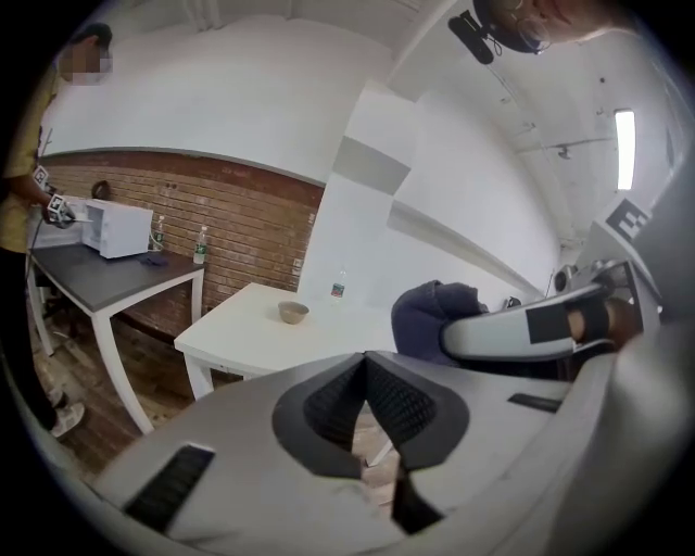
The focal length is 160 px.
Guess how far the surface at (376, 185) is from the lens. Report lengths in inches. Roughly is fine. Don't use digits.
thirty-five inches
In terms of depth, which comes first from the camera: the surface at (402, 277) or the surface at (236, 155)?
the surface at (236, 155)
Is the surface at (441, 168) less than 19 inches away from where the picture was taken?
no
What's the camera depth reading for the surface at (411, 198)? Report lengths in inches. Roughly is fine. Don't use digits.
forty inches
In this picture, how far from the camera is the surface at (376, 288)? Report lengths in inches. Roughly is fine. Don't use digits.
forty-eight inches
